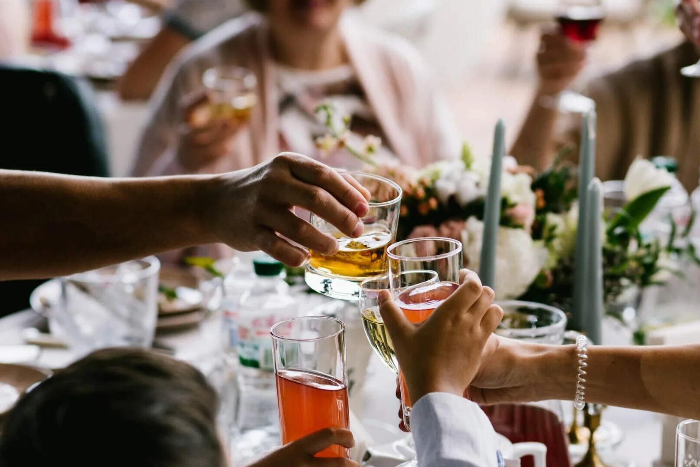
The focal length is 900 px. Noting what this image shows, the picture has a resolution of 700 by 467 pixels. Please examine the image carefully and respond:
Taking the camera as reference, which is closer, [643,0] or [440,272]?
[440,272]

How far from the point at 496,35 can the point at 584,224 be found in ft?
25.8

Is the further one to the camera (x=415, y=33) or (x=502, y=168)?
(x=415, y=33)

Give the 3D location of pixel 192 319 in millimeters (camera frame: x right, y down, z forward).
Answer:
(-346, 188, 1973)

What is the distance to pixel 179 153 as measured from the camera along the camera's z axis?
2.56 m

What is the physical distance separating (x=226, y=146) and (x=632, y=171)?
123cm

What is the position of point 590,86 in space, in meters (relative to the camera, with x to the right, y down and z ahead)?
(0.70, -0.43, 2.62)

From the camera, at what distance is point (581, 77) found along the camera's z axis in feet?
8.35

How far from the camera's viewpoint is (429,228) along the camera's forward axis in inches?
58.4

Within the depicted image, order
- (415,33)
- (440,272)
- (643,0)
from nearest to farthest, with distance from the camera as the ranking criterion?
(440,272) → (415,33) → (643,0)

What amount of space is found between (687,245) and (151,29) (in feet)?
11.8

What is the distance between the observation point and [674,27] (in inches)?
283

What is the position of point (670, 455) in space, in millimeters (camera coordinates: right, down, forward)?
(494, 341, 1381)

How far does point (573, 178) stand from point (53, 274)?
3.09 feet

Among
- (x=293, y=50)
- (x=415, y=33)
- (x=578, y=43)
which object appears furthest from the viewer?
(x=415, y=33)

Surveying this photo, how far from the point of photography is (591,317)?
4.75 feet

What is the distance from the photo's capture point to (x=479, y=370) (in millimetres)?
1191

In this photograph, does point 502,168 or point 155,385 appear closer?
point 155,385

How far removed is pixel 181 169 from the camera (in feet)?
8.46

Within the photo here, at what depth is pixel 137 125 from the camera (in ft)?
13.6

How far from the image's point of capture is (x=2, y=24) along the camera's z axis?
3.52m

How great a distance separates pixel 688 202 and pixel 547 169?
0.52 meters

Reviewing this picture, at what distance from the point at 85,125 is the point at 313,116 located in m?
0.69
